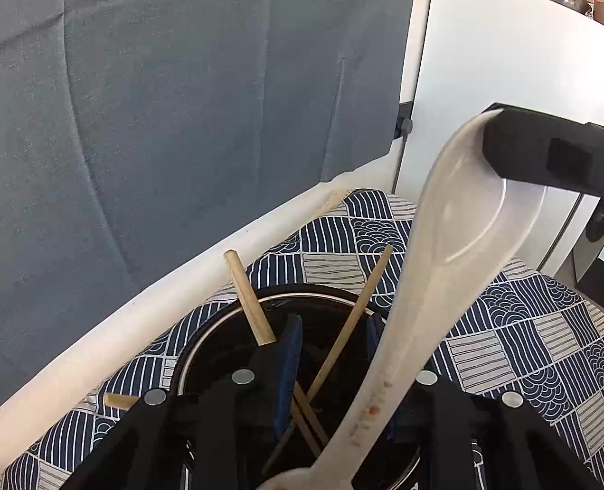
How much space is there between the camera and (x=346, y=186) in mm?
558

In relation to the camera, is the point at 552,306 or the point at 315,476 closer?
the point at 315,476

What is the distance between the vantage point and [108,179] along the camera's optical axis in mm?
219

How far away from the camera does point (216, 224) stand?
0.362m

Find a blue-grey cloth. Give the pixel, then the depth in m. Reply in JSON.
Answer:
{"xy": [165, 107], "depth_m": 0.229}

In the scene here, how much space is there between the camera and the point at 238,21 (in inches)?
8.94

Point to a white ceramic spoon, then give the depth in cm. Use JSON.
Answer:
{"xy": [432, 254], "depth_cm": 6.8}

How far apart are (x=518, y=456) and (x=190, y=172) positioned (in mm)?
328

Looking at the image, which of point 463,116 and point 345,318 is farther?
point 463,116

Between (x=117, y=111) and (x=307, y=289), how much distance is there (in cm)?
22.0

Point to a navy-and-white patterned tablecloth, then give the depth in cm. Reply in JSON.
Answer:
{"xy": [513, 335], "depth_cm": 28.0}

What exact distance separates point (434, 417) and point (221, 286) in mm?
311

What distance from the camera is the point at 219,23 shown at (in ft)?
0.706

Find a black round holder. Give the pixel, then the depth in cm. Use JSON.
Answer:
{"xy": [218, 349], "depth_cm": 11.9}

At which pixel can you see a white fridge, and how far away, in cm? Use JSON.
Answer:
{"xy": [513, 83], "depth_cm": 42.3}

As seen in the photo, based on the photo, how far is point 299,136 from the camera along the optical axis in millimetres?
396

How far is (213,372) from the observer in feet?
0.376

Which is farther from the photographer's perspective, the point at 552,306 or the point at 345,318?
the point at 552,306

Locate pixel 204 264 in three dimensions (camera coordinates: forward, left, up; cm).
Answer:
(36.0, 12.6, -2.5)

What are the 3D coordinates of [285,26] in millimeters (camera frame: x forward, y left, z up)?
(269, 26, 252)

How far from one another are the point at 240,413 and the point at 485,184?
0.088 metres

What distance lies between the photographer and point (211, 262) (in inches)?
14.42
